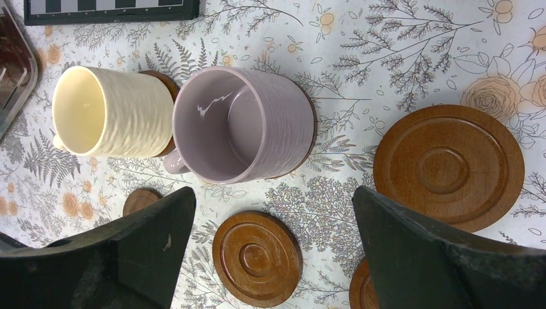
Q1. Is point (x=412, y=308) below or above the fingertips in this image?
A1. below

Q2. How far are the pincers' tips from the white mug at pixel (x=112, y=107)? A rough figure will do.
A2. 20 centimetres

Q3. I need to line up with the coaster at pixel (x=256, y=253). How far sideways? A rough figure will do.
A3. left: 2 centimetres

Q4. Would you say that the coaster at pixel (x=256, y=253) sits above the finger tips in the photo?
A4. no

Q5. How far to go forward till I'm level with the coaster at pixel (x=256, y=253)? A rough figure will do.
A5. 4 centimetres

